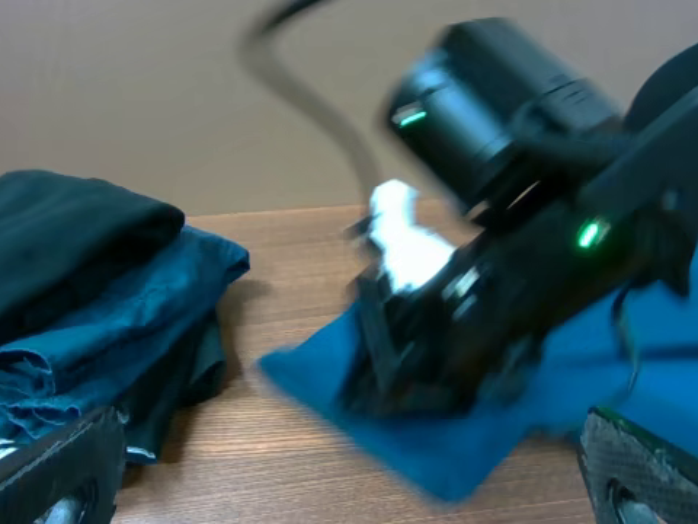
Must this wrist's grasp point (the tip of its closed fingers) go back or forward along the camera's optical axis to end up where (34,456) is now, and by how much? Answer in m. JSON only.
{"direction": "back", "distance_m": 0.023}

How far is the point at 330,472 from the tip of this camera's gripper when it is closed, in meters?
0.21

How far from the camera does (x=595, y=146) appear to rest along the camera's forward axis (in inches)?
6.13

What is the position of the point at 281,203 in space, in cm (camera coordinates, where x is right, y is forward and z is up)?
(-8.8, 61.9, 7.7)

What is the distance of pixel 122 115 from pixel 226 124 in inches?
4.61

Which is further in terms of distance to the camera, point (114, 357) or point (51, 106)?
point (51, 106)

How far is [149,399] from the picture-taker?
0.29m

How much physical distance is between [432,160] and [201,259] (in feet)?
0.81

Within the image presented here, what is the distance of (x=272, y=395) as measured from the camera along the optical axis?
0.34 meters

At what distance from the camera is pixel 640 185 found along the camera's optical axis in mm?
136

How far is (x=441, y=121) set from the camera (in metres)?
0.18

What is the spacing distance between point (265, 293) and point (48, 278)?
0.20 meters

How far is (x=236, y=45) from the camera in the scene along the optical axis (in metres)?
0.51

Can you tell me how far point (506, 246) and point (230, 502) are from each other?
8.18 inches

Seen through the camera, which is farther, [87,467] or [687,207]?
[687,207]

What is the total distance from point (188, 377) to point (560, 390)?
0.25 m

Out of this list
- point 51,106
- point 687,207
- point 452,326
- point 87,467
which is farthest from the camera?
point 51,106

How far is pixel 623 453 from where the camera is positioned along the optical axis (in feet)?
0.26

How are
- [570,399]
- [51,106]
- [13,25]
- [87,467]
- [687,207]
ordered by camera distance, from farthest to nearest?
1. [51,106]
2. [13,25]
3. [570,399]
4. [687,207]
5. [87,467]

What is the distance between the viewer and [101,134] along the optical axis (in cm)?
55.7

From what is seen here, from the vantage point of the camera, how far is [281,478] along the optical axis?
0.28 meters

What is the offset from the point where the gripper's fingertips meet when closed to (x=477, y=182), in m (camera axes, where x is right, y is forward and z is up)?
(0.049, 0.086, 0.064)

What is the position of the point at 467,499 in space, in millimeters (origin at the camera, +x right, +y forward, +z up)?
(66, 260, -132)

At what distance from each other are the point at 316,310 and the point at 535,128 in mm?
286

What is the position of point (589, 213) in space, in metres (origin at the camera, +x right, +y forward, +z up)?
(0.077, 0.149, 0.016)

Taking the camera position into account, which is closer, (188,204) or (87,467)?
(87,467)

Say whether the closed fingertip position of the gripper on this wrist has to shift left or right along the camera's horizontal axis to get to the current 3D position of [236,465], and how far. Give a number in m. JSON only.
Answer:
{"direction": "left", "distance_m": 0.069}
